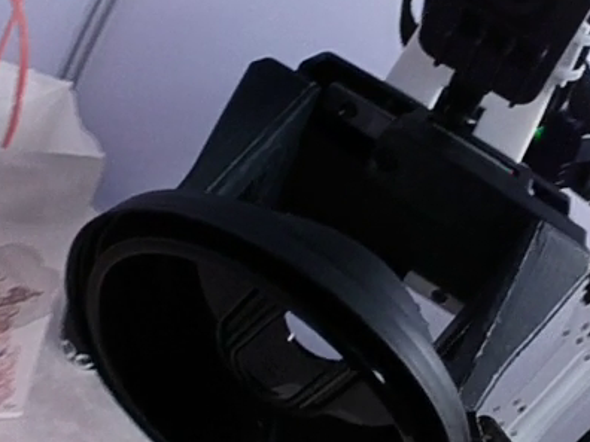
Between the surface at x=344, y=101 and the surface at x=285, y=346, the lens is nearest to the surface at x=285, y=346.
Between the surface at x=231, y=63 and the surface at x=382, y=372, the one that comes first in depth is the surface at x=382, y=372.
The surface at x=136, y=405 lies at a distance from the surface at x=367, y=363 of about 7cm.
Of the surface at x=367, y=363 and the surface at x=136, y=405, the lower depth value goes to the surface at x=367, y=363.
The surface at x=288, y=113 appears at a camera distance of 14cm.
Straight-line distance, the surface at x=382, y=372 to the surface at x=288, y=113: 9cm.
The vector from the surface at x=344, y=101 to the surface at x=231, y=63 has a length of 60cm.
